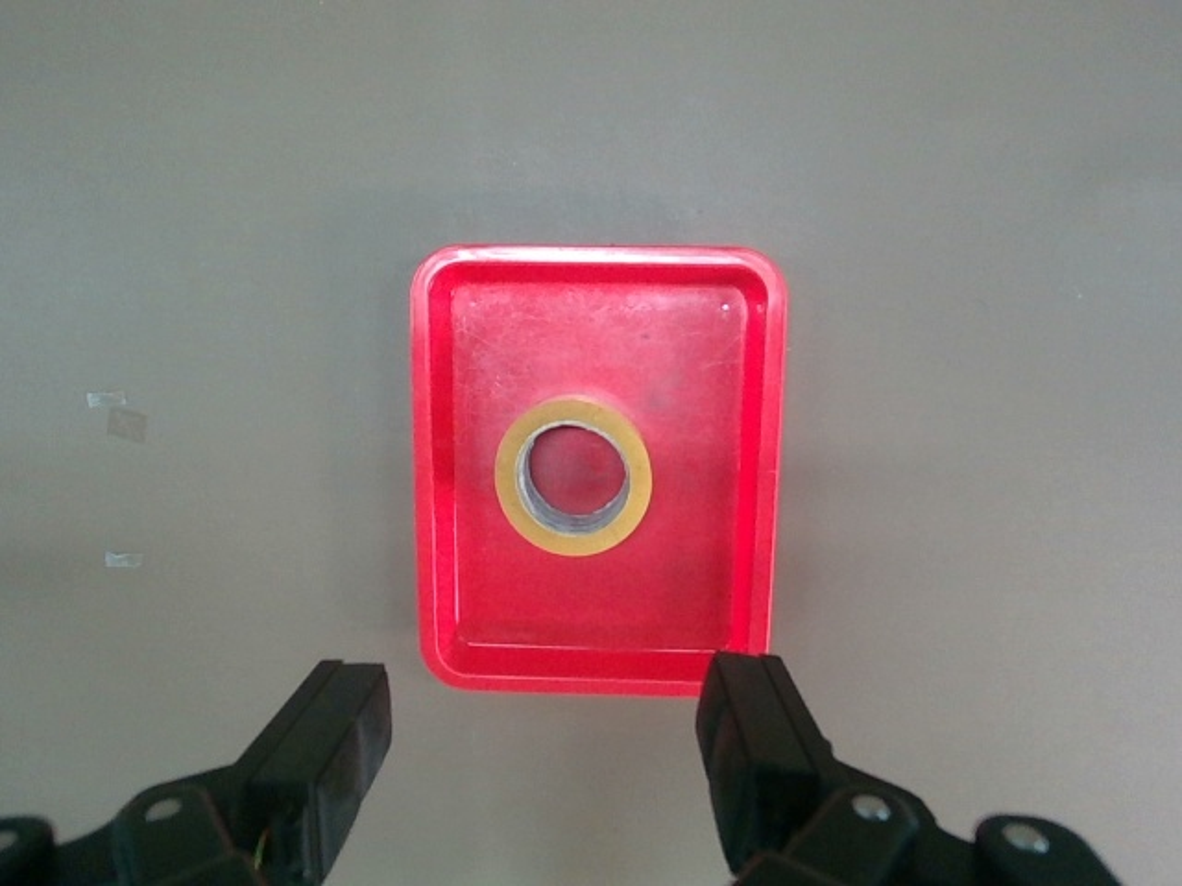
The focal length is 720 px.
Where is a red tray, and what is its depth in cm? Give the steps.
Position in the image: (597, 386)
Edge pixels: (595, 690), (599, 247)
Apparent span = √((599 - 595)² + (690 - 247)²) = 443 px
Physical span ≈ 33.1 cm
Depth = focal length × physical span / apparent span = 720 × 33.1 / 443 = 53.8 cm
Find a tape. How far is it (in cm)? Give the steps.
Position in the image: (564, 534)
Edge pixels: (573, 397), (573, 554)
Apparent span = 554 - 397 = 157 px
Physical span ≈ 11.1 cm
Depth = focal length × physical span / apparent span = 720 × 11.1 / 157 = 50.9 cm
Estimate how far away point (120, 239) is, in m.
0.539
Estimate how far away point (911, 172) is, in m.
0.507
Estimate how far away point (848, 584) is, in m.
0.555
